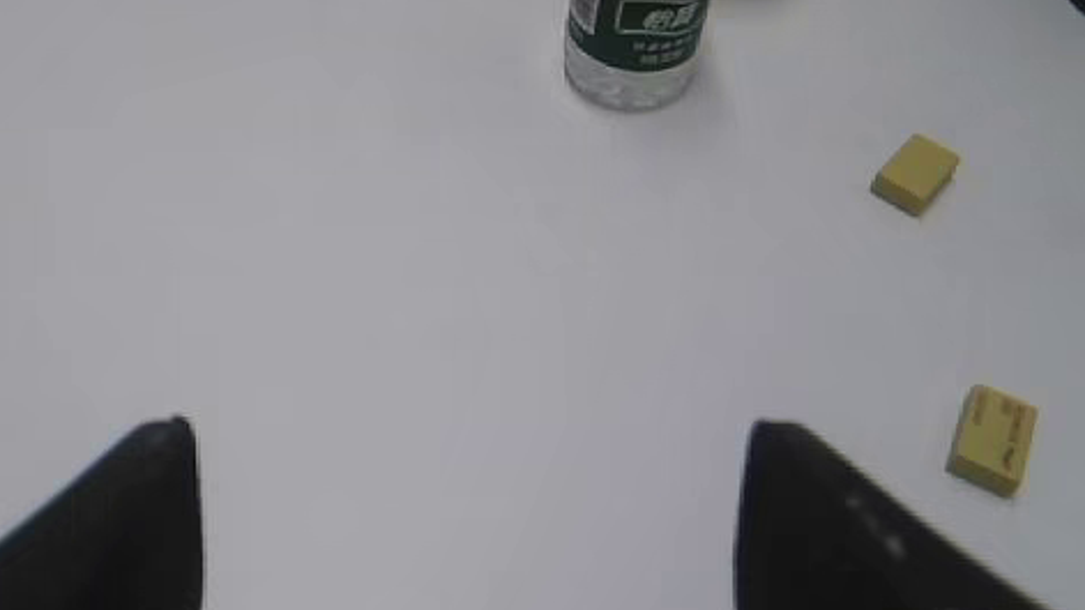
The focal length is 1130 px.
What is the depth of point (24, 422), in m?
0.393
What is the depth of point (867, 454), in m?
0.390
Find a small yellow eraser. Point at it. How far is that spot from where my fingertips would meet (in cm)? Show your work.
Where the fingertips would meet: pixel (461, 496), depth ≈ 12.0 cm
Small yellow eraser: pixel (996, 429), depth ≈ 38.6 cm
Forward = object depth − fingertip depth = 38.6 − 12.0 = 26.6 cm
Right of the fingertips ≈ 18.5 cm
Down from the fingertips ≈ 4.6 cm
Straight-line distance = √(forward² + right² + down²) = √(26.6² + 18.5² + 4.6²) = 32.7 cm
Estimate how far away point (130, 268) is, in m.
0.438
